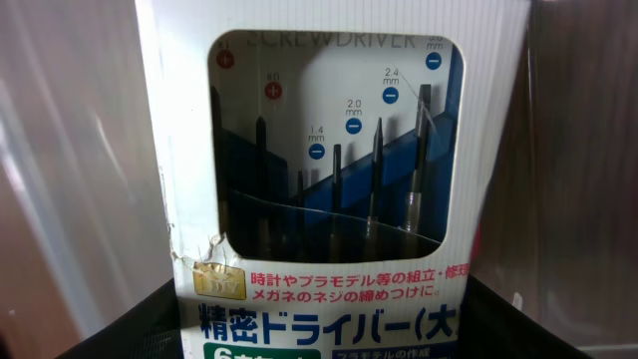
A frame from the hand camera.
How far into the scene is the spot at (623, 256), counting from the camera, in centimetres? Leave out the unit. 16.1
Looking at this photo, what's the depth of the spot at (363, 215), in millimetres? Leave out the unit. 78
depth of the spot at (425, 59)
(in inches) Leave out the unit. 2.8
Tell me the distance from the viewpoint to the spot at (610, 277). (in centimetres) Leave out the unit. 16.6
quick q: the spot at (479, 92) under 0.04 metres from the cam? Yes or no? No.
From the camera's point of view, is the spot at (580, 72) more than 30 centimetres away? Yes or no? No.
